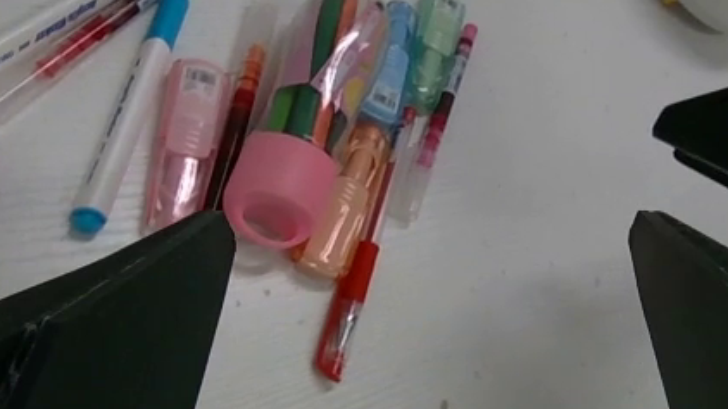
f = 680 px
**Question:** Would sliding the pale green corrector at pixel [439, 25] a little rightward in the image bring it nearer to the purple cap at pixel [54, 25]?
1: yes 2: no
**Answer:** 2: no

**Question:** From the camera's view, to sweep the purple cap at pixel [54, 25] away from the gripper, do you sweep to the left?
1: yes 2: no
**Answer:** 1: yes

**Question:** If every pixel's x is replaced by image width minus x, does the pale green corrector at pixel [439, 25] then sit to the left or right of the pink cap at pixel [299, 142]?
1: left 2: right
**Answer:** 1: left

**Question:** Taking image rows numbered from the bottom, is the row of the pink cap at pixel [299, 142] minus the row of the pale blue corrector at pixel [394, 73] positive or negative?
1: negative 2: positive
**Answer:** 1: negative

